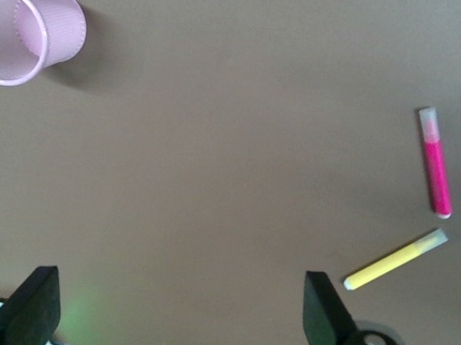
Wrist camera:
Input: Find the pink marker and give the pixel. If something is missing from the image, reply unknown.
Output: (434, 175)
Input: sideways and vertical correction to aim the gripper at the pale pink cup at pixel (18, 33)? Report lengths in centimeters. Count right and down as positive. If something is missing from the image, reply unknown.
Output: (-19.9, -15.2)
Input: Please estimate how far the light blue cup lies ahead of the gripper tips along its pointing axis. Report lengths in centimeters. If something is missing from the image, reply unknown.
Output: unknown
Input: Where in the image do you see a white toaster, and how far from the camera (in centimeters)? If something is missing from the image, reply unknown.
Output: unknown
